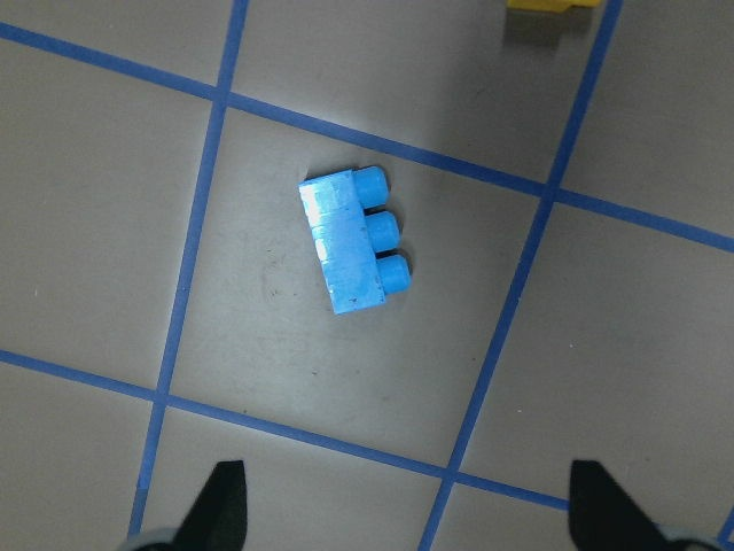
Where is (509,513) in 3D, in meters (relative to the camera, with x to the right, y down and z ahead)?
(0.113, 0.202, 0.454)

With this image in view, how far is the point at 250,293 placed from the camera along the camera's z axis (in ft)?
1.326

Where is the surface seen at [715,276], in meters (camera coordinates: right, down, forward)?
(0.253, 0.001, 0.399)

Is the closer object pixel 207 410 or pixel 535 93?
pixel 535 93

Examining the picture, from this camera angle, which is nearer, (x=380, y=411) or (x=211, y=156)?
(x=211, y=156)

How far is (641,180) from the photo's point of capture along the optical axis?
0.381 metres

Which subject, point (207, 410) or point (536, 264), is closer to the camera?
point (536, 264)

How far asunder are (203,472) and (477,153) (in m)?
0.338

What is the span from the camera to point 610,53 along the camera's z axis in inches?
14.00

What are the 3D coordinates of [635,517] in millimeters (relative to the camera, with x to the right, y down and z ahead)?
(54, 51, 112)

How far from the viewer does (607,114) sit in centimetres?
36.7

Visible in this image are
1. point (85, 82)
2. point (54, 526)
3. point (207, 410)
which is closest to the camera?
point (85, 82)

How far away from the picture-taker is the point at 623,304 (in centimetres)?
40.6

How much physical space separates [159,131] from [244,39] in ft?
0.282

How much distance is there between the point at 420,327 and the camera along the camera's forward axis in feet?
1.352

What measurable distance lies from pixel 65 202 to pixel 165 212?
0.073m

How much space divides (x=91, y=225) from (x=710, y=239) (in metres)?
0.453

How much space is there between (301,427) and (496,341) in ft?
0.563

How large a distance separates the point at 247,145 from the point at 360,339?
6.51 inches

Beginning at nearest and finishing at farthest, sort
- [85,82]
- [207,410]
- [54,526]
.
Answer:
[85,82], [207,410], [54,526]

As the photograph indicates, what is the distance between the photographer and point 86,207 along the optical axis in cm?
38.8

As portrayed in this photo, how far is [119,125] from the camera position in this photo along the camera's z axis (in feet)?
1.216

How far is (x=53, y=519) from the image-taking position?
0.469 metres
